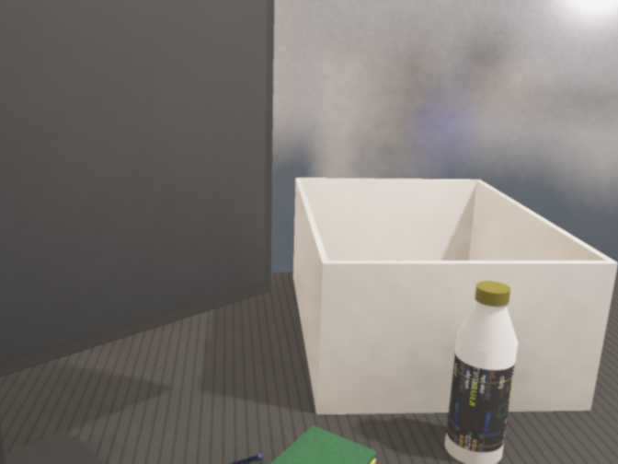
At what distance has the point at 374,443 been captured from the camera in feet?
2.010

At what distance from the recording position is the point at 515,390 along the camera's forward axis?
668 millimetres

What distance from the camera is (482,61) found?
9.069 ft

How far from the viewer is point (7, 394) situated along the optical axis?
671 mm

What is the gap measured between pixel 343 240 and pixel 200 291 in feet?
1.583

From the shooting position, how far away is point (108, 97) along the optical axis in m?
0.460

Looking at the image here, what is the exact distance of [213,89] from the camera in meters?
0.524

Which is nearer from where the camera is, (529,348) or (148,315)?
(148,315)

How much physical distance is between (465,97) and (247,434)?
2.476 m

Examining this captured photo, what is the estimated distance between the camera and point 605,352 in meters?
0.817

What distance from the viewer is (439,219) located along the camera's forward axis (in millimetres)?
1023

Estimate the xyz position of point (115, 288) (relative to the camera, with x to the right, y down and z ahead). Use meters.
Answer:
(-0.158, 0.046, 0.502)

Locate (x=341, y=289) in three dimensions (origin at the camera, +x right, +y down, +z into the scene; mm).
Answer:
(32, 57, 617)

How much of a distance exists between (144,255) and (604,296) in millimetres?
462

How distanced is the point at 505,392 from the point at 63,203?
413mm

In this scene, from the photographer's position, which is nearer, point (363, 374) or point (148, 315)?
point (148, 315)

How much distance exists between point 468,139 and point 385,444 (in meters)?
2.438

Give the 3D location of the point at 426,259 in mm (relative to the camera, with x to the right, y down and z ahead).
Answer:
(196, 45, 1041)

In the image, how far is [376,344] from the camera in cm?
63.8

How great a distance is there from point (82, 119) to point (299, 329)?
0.481 meters
